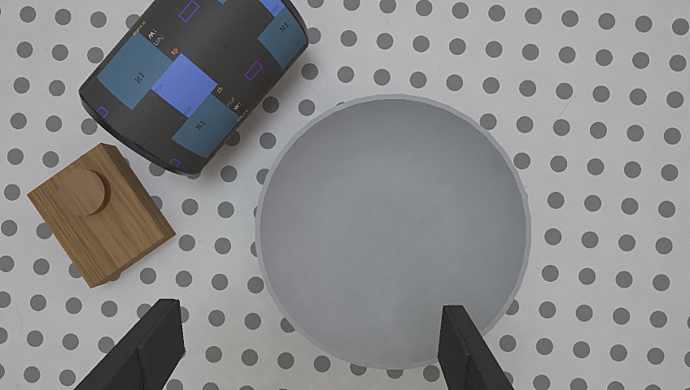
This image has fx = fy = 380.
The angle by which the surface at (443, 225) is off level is 0 deg.
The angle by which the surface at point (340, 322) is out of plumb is 48 deg.
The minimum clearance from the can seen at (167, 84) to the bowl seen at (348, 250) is 28 millimetres.
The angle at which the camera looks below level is 89 deg.
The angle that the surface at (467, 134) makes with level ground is 57 deg.
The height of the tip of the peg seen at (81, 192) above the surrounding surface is 6 millimetres.
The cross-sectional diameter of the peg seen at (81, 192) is 29 millimetres.
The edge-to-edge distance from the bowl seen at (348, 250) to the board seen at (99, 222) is 64 millimetres.
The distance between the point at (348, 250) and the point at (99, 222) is 159 millimetres.
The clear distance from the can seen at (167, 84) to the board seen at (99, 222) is 24 millimetres.
